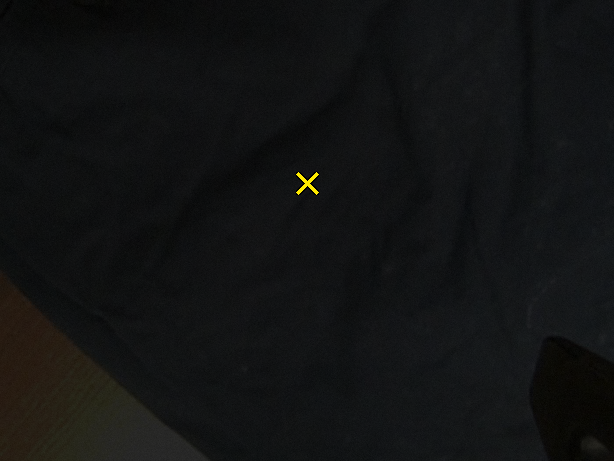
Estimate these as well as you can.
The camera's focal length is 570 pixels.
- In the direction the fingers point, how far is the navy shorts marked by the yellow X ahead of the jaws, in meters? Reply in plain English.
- That'd be 0.154 m.
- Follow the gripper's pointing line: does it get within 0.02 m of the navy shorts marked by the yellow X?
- No
